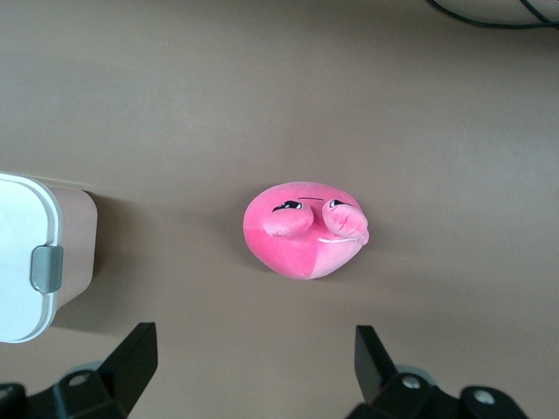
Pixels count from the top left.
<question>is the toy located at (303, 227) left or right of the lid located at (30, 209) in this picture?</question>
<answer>right</answer>
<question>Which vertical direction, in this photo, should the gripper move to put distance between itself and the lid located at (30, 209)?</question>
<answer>down</answer>
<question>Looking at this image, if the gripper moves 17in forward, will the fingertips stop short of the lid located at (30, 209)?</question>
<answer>no</answer>
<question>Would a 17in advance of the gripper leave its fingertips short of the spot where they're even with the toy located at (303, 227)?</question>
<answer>no</answer>
